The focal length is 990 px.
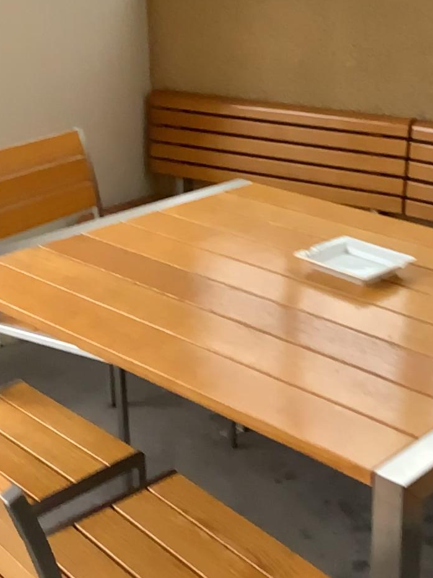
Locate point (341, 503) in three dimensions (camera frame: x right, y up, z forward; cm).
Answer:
(31, -53, 248)

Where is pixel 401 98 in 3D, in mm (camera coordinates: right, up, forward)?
(589, 606, 3088)

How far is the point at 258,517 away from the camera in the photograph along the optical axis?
2427mm

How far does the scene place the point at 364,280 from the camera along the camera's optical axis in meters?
1.92

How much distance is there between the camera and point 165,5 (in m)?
3.51

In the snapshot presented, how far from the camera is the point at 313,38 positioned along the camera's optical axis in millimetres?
3217

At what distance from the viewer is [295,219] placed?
2.29m

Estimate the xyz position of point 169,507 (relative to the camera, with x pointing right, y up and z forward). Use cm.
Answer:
(-8, -37, 173)

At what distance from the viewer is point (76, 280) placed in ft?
6.42

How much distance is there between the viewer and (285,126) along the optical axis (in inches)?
130

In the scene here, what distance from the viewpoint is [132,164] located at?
3724 mm

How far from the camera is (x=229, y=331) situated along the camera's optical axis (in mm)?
1720
